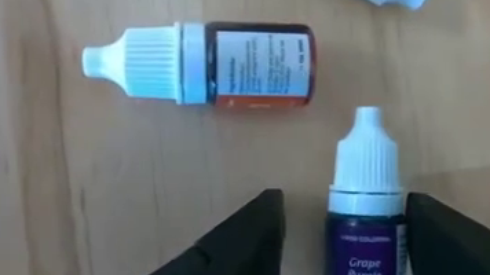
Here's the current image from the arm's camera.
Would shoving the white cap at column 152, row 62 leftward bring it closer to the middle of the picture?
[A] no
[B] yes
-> [A]
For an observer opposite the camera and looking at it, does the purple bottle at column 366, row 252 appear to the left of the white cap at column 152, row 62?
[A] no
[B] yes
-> [B]
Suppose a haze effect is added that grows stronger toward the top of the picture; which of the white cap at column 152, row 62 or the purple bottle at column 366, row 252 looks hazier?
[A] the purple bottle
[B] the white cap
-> [B]
